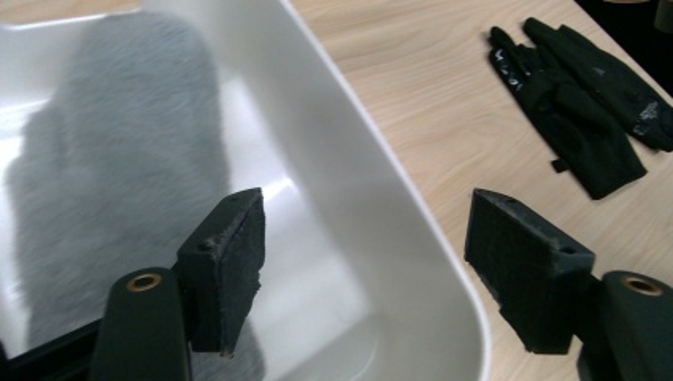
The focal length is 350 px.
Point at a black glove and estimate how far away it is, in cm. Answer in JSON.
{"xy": [580, 130], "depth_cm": 35.4}
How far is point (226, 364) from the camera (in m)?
0.195
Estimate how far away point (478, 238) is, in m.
0.096
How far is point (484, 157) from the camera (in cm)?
31.8
